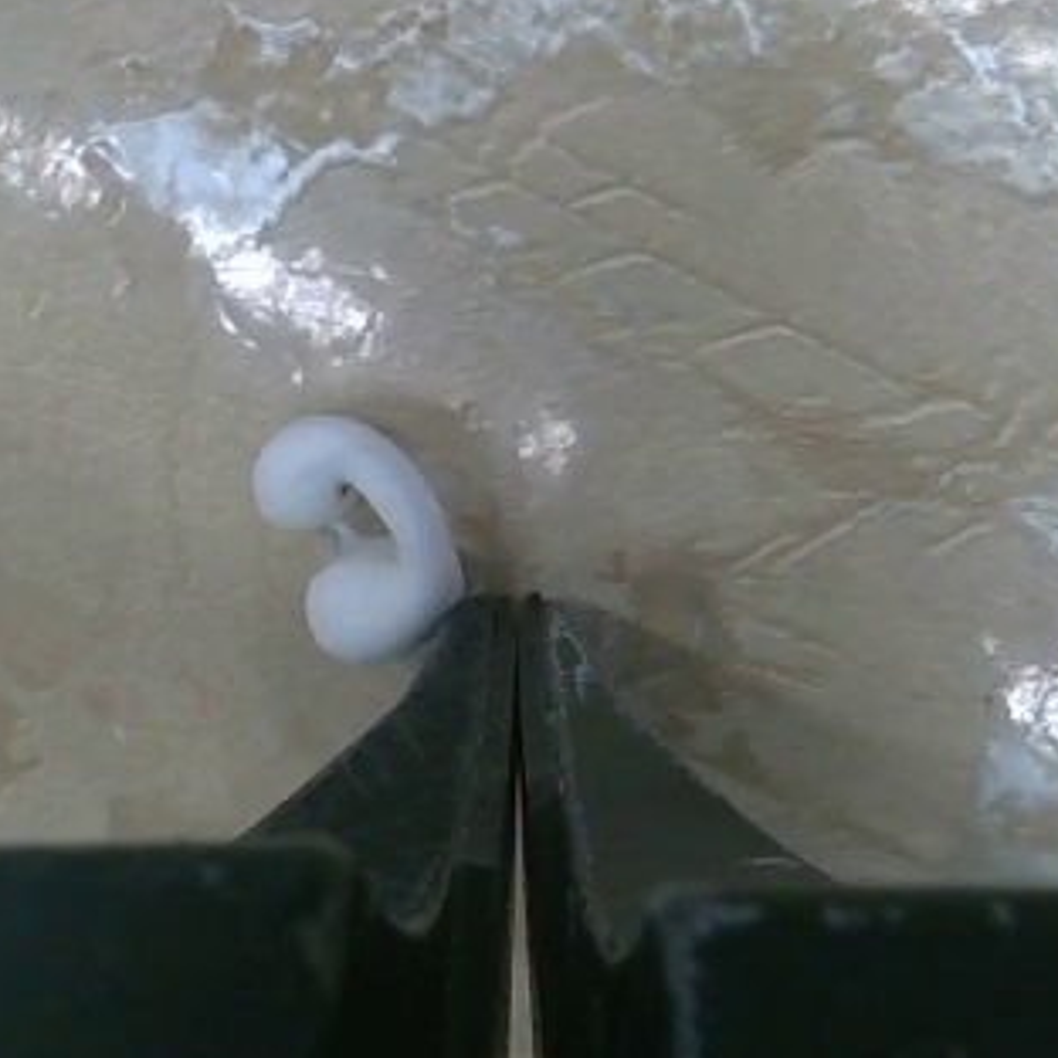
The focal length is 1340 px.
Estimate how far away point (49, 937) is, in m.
0.033
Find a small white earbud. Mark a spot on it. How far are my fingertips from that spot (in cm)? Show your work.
Where the fingertips would meet: at (519, 629), depth ≈ 14.9 cm
Small white earbud: at (381, 598), depth ≈ 15.0 cm
Forward = object depth - fingertip depth = 15.0 - 14.9 = 0.1 cm
Right of the fingertips ≈ -1.5 cm
Down from the fingertips ≈ -0.3 cm
Distance = √(forward² + right² + down²) = √(0.1² + (-1.5)² + (-0.3)²) = 1.5 cm
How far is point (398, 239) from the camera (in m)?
0.145
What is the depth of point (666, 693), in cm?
15.1
